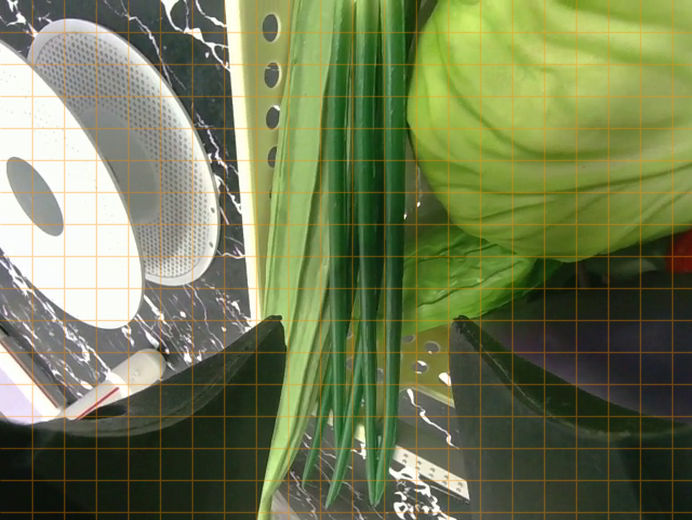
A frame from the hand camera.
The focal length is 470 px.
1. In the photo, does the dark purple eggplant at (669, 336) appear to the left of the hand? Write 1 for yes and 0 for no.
0
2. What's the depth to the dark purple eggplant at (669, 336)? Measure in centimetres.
The depth is 11.2cm.
